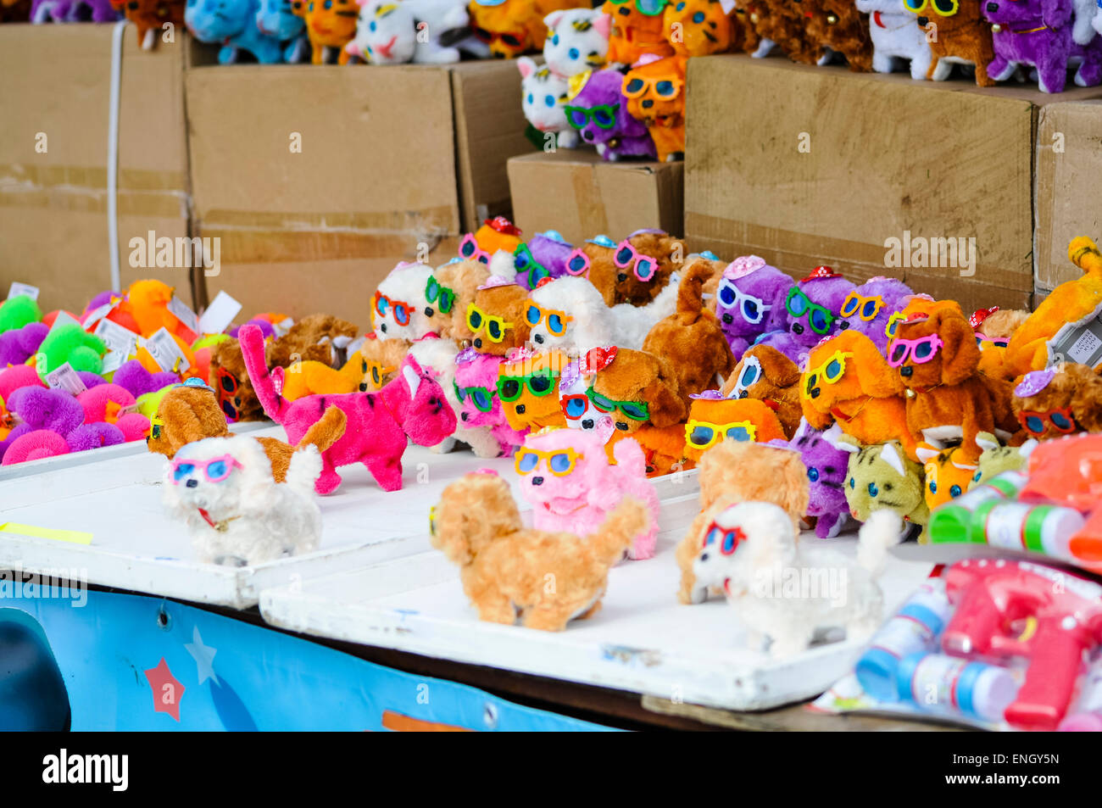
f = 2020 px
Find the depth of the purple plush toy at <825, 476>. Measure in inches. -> 77.2 in
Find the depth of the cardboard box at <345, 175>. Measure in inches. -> 114.9 in
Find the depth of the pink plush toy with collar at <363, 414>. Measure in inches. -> 87.1 in
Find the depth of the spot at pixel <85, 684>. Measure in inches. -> 81.1 in
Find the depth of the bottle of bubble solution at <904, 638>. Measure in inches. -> 63.4 in
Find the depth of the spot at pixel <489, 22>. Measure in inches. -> 112.5 in
